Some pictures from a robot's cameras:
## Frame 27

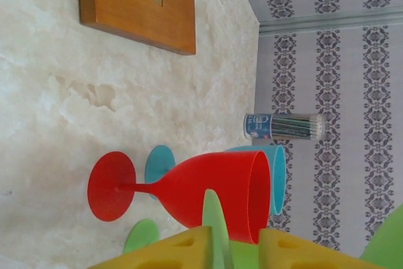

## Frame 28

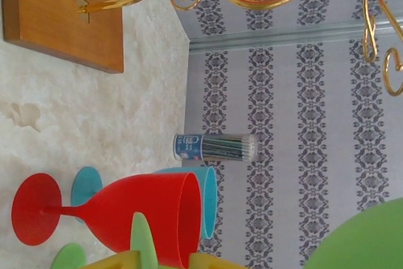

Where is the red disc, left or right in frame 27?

left

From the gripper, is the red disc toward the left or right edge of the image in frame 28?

left

